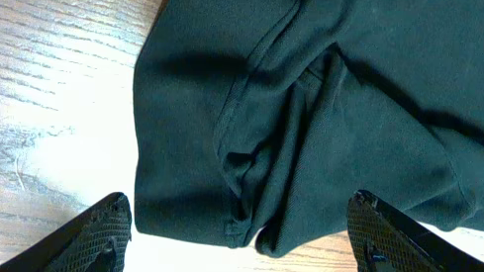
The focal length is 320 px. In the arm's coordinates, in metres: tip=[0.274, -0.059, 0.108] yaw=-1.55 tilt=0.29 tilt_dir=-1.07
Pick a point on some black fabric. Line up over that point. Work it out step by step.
Black fabric: pixel (363, 82)
Spot straight below the gripper: (191, 92)
Offset right in the picture ≈ 0.121 m
Offset up in the picture ≈ -0.002 m
Picture right, in the arm's axes = (cos(yaw), sin(yaw)) = (cos(-1.55), sin(-1.55)) = (0.021, -1.000)
Picture up, in the arm's axes = (-sin(yaw), cos(yaw)) = (1.000, 0.021)
Move = offset right × picture right + offset up × picture up = 0.121 × (0.021, -1.000) + (-0.002) × (1.000, 0.021) = (0.001, -0.121) m
New position = tip + move = (0.274, -0.059) + (0.001, -0.121) = (0.275, -0.180) m
Length of the move = √(0.001² + (-0.121)²) = 0.121 m
Lined up before the move (within 0.02 m)? 0.121 ≥ 0.02, so no
